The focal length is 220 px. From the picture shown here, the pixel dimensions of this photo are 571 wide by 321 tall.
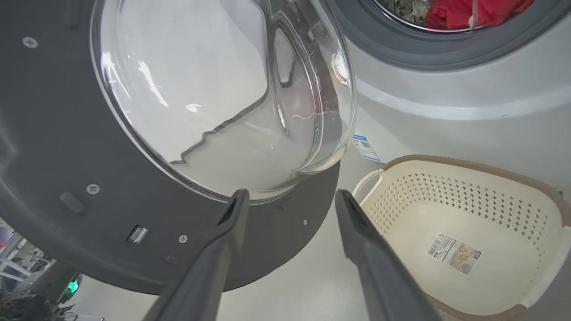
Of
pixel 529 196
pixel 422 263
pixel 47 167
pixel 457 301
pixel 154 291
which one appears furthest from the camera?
pixel 422 263

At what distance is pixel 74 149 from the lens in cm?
14.7

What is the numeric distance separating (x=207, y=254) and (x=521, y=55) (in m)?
0.369

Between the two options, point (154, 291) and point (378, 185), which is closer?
point (154, 291)

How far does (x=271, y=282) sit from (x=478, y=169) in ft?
1.870

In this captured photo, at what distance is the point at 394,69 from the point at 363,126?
19.8cm

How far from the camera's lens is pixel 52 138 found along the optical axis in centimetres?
13.9

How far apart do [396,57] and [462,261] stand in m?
0.394

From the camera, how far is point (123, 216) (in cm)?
16.4

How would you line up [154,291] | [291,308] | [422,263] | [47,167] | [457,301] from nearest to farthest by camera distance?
[47,167], [154,291], [457,301], [422,263], [291,308]

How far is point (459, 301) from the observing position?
36.4 cm

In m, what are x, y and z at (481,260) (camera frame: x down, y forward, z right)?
(0.183, 0.383, 0.358)

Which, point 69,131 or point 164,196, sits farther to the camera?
point 164,196

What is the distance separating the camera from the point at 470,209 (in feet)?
1.426

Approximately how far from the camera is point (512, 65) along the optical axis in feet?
0.815

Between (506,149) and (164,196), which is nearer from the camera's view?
(164,196)

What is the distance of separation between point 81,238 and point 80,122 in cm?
8.1

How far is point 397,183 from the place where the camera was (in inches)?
19.70

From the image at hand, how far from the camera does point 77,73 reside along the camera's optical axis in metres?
0.149

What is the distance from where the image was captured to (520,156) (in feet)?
1.015

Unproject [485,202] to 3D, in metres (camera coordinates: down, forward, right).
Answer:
(0.081, 0.397, 0.375)

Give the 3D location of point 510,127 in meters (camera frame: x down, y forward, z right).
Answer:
(-0.044, 0.290, 0.312)

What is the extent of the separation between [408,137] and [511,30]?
0.827ft
